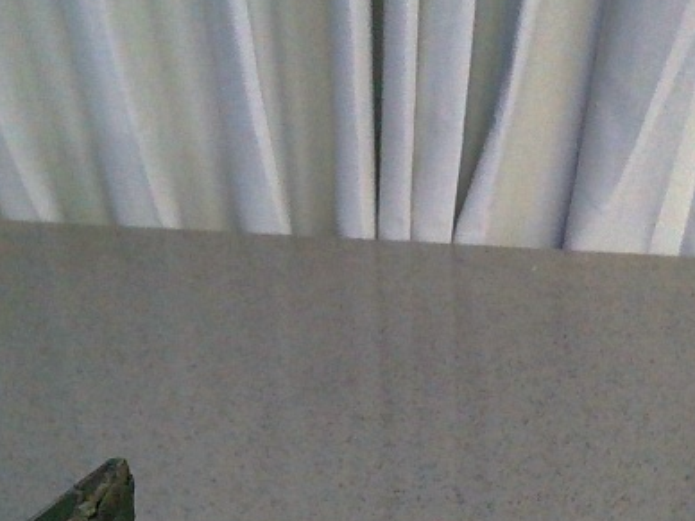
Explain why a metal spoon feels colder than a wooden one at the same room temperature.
Metal conducts heat away from your hand faster than wood does.

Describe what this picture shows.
A bare, speckled grey surface lies in front of a white draped curtain, with a dark, pointed object poking in at the lower left corner.

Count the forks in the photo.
zero

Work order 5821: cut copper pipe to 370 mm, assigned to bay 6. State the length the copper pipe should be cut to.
370 mm

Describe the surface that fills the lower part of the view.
a speckled grey surface

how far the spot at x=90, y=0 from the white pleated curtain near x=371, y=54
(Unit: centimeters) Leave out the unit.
25.1

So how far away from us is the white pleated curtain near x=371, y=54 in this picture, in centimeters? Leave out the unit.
61.9

